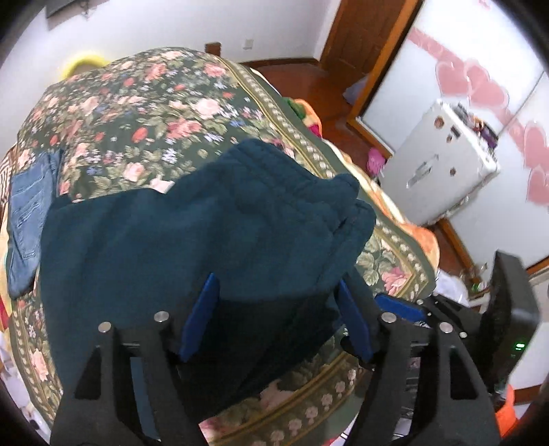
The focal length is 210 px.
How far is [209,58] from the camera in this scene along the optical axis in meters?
0.390

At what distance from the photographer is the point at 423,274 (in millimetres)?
242

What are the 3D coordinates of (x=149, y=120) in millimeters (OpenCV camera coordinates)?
(-211, -170, 279)

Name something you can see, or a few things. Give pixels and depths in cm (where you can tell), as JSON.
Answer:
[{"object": "bed", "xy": [137, 113], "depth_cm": 27.7}, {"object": "white cabinet", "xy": [442, 164], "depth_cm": 62.9}, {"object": "pants", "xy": [192, 236]}]

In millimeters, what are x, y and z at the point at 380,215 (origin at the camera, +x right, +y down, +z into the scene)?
(163, -9, 301)

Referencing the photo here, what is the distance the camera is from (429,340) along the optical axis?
0.174 feet

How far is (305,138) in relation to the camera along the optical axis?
353mm

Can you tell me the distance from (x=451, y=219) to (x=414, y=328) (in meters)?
1.501

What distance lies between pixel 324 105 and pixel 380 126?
1.499 ft

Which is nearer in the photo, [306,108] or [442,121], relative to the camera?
[306,108]

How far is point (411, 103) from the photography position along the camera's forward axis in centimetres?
86.7

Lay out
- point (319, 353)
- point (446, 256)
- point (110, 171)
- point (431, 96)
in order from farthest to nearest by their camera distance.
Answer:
point (446, 256), point (431, 96), point (110, 171), point (319, 353)

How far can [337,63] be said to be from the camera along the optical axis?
5.239 feet

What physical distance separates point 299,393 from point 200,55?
662 mm

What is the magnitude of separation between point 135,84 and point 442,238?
169.4cm

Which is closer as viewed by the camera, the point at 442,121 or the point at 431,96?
the point at 442,121

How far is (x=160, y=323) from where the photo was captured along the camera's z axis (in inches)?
2.48

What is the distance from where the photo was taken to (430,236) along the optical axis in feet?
1.039
